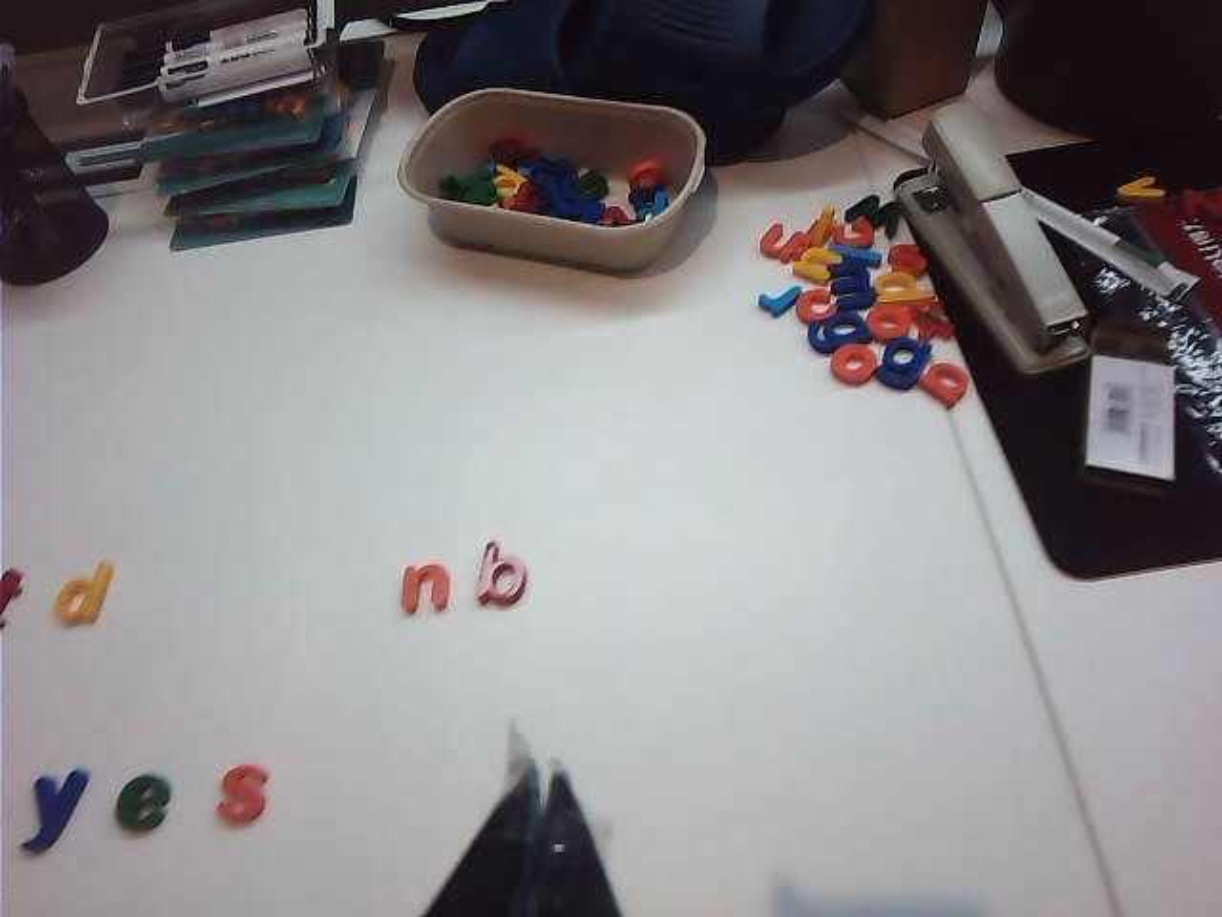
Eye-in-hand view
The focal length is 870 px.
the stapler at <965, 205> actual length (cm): 15.2
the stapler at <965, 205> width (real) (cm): 5.4
